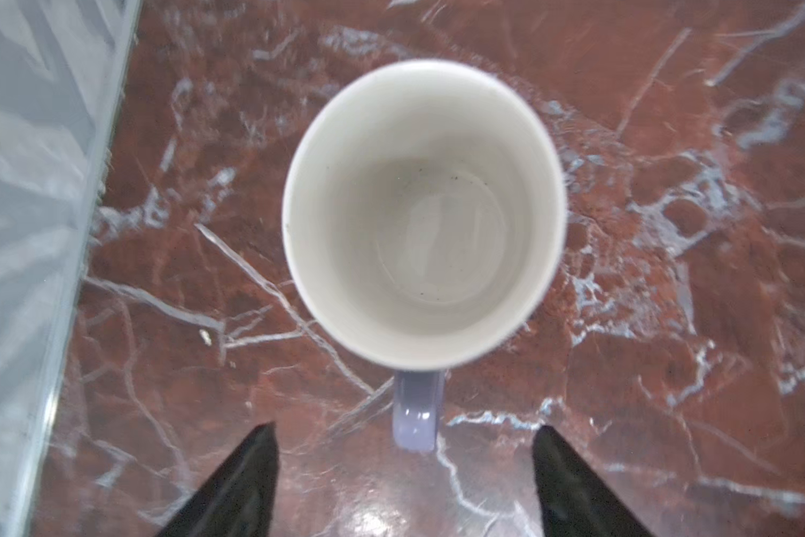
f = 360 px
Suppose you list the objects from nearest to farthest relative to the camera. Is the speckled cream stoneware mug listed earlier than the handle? no
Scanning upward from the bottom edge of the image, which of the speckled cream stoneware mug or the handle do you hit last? the speckled cream stoneware mug
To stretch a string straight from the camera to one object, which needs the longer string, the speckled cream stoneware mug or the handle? the speckled cream stoneware mug
